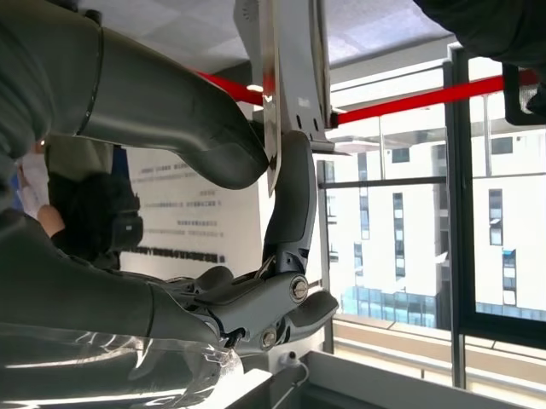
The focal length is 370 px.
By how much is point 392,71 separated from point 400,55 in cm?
15.1

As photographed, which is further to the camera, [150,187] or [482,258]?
[150,187]

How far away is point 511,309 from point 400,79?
8.042ft

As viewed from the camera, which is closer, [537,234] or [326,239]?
[537,234]

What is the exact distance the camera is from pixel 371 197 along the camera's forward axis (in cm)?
420.2

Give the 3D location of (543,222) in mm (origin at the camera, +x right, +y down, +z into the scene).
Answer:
(2309, 157, 3140)

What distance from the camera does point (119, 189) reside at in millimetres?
2206

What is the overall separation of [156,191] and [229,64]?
6.122 ft

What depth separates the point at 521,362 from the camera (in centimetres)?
329.4

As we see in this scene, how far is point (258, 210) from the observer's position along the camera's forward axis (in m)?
3.56

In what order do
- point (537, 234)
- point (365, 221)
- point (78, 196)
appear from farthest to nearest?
point (365, 221)
point (537, 234)
point (78, 196)

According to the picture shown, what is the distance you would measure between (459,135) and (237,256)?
243.0 centimetres

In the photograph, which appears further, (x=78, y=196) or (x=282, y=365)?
(x=282, y=365)

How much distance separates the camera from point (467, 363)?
3563mm

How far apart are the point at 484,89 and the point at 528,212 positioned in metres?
2.47

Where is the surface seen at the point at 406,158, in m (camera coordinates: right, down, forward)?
(1.428, -0.489, 3.953)

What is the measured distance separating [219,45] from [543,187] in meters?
3.00

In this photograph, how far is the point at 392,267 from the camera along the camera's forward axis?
407.3 centimetres

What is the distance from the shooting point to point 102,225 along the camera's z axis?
2080 mm

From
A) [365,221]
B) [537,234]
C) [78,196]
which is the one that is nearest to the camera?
[78,196]

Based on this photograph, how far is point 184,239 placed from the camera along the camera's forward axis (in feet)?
13.79

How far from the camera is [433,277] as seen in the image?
149.42 inches

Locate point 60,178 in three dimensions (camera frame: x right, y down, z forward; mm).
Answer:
(-1249, -153, 2127)
